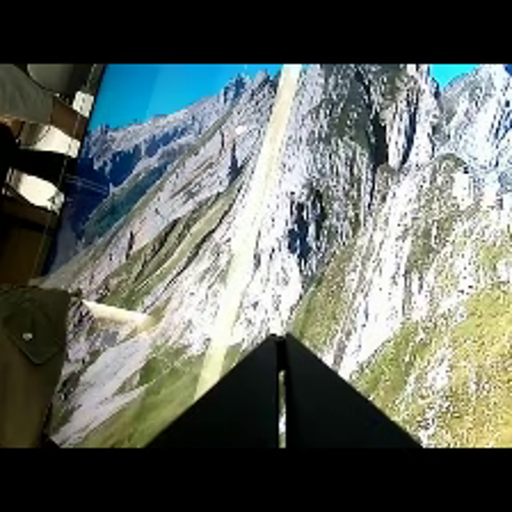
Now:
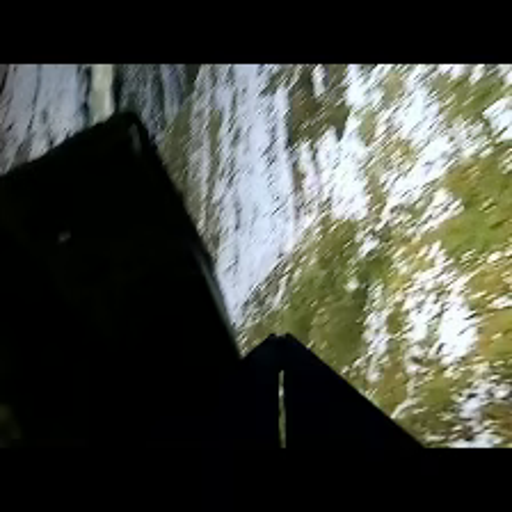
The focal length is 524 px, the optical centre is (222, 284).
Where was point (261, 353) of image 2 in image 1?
on the gripper
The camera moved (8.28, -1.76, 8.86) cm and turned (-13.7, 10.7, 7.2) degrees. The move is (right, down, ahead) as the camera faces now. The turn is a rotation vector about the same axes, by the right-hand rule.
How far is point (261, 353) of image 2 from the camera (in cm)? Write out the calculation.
In image 1: it moves with the camera, so can't triangulate
Depth by eye ≈ 14.7 cm
